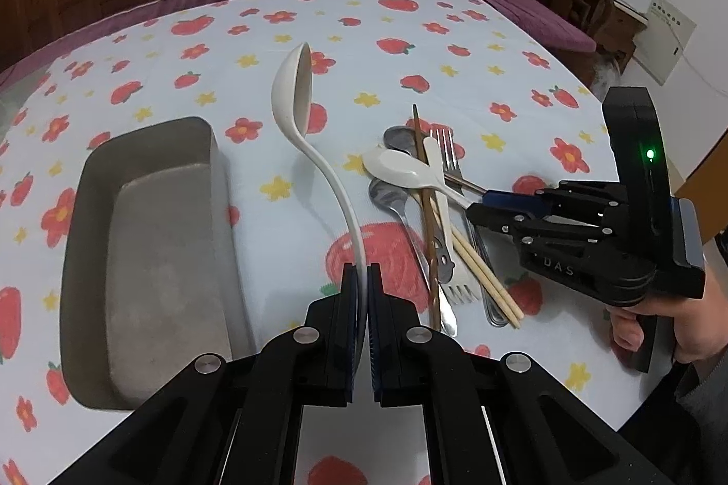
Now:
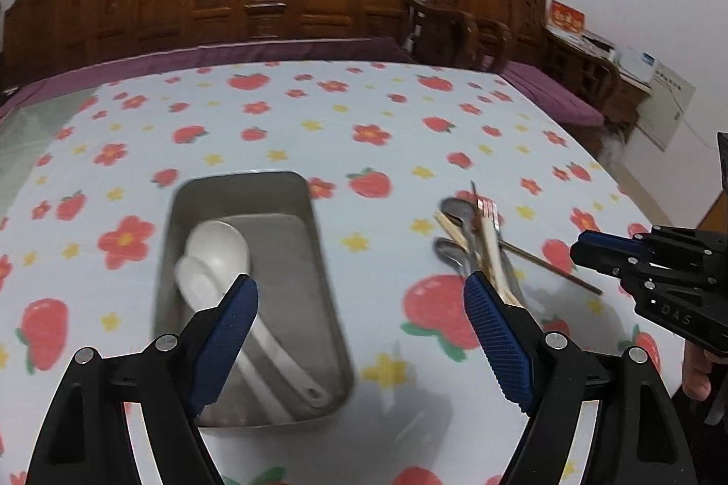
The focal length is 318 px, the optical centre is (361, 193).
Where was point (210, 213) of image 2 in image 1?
[131, 173]
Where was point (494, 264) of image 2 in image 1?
[439, 205]
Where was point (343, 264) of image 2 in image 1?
[259, 215]
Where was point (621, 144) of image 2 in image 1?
[617, 74]
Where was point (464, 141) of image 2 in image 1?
[424, 62]
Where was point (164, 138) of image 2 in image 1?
[102, 101]
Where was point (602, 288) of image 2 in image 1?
hidden
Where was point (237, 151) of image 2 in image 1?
[167, 101]
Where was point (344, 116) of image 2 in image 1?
[285, 46]
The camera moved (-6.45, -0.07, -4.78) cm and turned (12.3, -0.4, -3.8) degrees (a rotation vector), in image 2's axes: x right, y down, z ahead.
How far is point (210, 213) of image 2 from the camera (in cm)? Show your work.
Match in image 1: (131, 173)
Lens distortion: too large to triangulate
Depth by eye ~ 27.6 cm
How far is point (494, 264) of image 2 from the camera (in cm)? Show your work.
Match in image 1: (439, 205)
Lens distortion: too large to triangulate
Depth by eye ~ 28.6 cm
